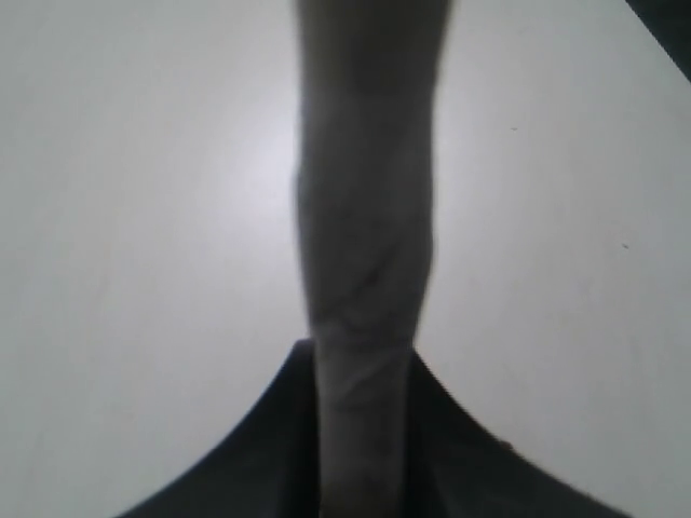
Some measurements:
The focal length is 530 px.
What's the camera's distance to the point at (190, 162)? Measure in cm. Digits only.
37.7

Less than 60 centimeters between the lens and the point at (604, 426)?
Yes

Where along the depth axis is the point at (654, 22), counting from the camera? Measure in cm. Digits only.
64.0

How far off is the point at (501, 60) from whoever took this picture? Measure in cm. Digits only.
53.1

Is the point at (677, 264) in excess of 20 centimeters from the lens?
Yes

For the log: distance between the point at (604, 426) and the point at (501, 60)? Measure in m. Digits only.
0.373

